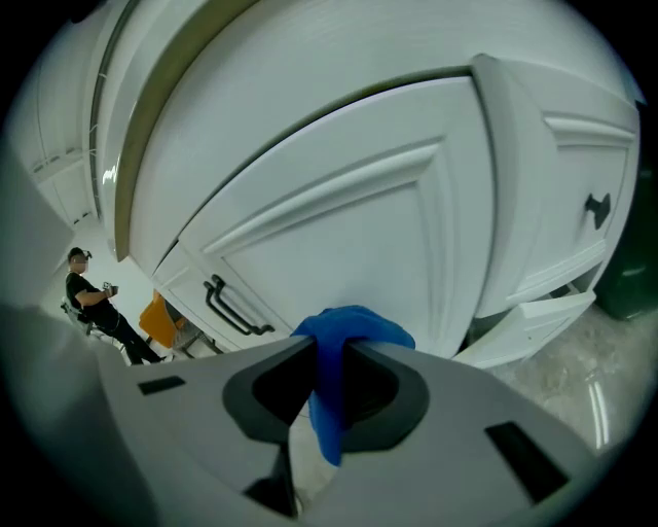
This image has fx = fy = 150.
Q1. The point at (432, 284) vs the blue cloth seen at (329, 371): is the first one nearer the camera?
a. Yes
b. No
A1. b.

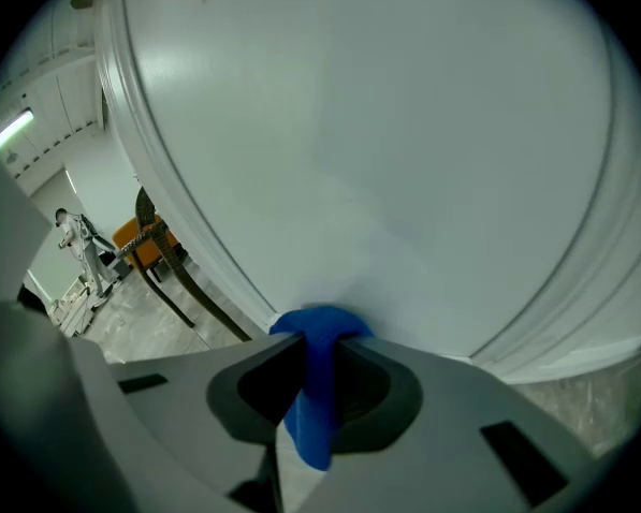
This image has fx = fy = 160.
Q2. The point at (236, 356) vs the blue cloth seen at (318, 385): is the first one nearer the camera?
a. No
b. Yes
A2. b.

